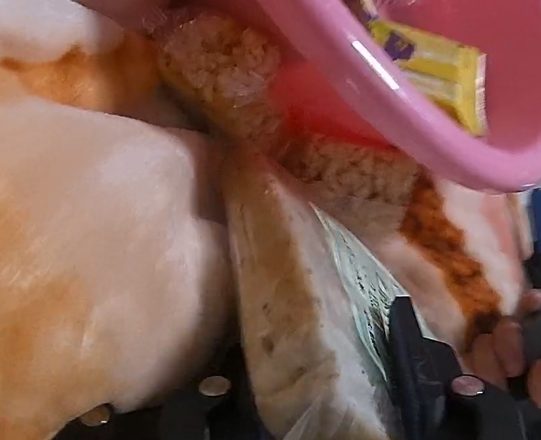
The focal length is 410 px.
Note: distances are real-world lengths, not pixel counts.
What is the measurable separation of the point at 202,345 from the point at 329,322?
0.108 ft

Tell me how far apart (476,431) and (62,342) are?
3.19 inches

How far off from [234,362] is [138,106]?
0.317 ft

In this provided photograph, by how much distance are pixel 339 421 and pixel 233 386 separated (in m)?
0.025

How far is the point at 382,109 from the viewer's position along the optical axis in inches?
4.48

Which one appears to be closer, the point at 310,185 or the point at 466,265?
the point at 310,185

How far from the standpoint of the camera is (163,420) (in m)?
0.071

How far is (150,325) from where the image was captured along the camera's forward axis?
8.7 centimetres

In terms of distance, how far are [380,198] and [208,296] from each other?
126 millimetres

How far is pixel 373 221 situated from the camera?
0.209 m

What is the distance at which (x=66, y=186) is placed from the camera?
0.081 meters

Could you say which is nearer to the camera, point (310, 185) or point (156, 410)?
point (156, 410)

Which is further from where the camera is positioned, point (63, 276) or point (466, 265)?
point (466, 265)

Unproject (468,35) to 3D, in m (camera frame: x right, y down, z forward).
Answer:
(0.161, -0.155, 0.284)

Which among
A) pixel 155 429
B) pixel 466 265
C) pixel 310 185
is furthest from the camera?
pixel 466 265

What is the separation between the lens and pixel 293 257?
0.096 m

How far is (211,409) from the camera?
0.075 m

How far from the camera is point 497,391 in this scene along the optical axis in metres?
0.070

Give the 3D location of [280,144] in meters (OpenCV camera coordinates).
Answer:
(0.004, -0.033, 0.178)

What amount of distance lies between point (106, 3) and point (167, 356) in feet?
0.403

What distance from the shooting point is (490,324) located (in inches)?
9.75

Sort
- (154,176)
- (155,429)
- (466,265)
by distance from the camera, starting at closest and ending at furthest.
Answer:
(155,429)
(154,176)
(466,265)

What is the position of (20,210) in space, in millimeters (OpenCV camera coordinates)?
(-51, -1, 70)
